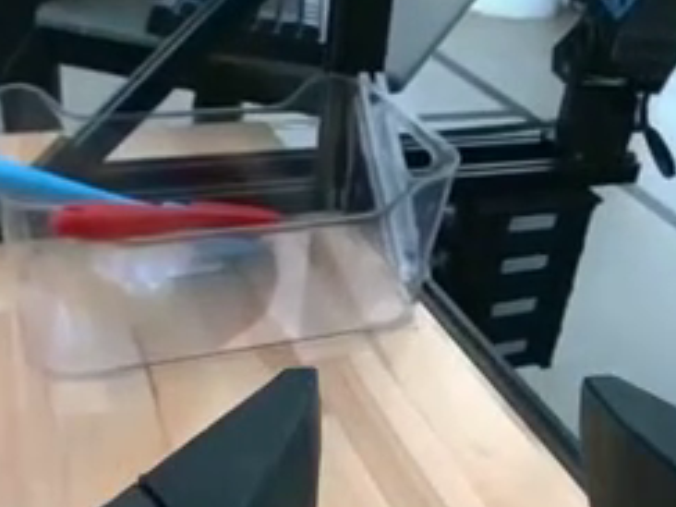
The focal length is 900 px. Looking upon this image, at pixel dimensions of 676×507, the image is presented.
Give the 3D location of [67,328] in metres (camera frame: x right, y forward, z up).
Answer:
(-0.136, 0.458, -0.038)

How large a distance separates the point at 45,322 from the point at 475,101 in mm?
2961

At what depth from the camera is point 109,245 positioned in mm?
436

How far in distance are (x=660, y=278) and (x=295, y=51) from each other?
183.8cm

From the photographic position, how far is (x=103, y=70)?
0.84m

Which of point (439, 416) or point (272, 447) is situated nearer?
point (272, 447)

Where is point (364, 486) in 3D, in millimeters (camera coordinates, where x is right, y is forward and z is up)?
(13, 427, -111)

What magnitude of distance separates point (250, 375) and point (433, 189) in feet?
0.48

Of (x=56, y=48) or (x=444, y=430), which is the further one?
(x=56, y=48)

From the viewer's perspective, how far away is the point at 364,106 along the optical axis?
24.56 inches

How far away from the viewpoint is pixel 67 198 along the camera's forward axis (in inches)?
16.49

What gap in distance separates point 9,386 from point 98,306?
0.213ft

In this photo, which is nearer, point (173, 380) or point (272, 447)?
point (272, 447)

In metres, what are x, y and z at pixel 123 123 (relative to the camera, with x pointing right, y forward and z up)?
(-0.139, 0.591, 0.085)

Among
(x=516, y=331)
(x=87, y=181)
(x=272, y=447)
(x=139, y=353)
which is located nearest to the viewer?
(x=272, y=447)

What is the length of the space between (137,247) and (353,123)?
0.774ft

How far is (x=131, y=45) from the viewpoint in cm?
80.1

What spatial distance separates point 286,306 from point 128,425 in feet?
0.36

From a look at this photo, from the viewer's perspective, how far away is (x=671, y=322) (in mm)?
2166

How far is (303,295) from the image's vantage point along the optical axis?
0.51m

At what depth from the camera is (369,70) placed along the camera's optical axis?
62.7 cm

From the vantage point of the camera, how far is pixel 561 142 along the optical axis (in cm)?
76.7

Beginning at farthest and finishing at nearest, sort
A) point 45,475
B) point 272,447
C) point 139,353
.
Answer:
1. point 139,353
2. point 45,475
3. point 272,447
